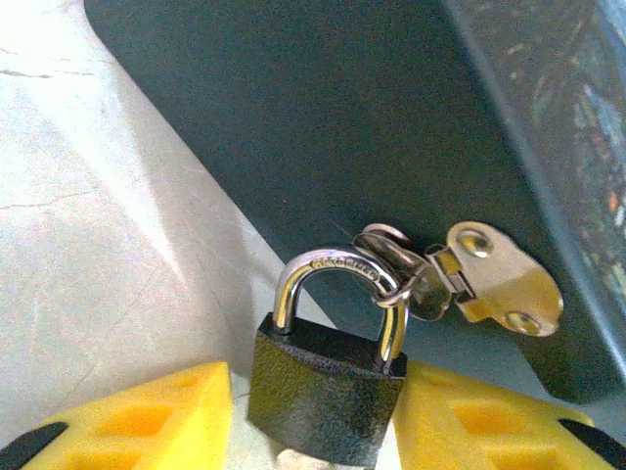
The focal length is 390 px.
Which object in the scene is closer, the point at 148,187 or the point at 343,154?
the point at 343,154

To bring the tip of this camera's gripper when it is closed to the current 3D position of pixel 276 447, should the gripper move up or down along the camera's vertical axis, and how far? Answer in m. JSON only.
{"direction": "down", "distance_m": 0.021}

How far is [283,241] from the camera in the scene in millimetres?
99

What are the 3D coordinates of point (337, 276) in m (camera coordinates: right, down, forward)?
(0.008, 0.010, 0.096)

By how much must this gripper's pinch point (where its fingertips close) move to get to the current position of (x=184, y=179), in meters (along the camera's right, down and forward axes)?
(-0.031, -0.049, 0.001)

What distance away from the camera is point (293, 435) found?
0.08 m

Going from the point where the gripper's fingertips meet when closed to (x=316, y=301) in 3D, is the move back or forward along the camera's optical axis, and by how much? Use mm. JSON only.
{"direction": "forward", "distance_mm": 21}

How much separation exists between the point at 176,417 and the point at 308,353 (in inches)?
1.00

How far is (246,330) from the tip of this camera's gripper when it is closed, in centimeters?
2.1

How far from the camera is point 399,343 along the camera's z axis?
2.85 inches

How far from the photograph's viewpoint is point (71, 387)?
0.08 m

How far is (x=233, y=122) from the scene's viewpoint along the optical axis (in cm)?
8.0

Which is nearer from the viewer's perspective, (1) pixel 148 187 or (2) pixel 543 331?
(2) pixel 543 331

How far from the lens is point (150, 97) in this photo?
90 mm

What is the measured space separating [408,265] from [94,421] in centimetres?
6.0

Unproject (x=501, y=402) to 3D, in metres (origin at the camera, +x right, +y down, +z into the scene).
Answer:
(0.035, 0.030, 0.069)

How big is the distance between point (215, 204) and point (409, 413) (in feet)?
0.21

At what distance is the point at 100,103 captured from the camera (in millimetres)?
85

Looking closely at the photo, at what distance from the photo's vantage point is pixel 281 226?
0.310 ft

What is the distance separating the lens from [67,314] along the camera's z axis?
78mm

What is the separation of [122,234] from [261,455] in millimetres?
66

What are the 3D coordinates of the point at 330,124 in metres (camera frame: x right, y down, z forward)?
(0.004, -0.019, 0.065)

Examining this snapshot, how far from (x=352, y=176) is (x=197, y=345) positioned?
5.6cm

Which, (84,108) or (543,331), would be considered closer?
(543,331)

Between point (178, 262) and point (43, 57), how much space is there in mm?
52
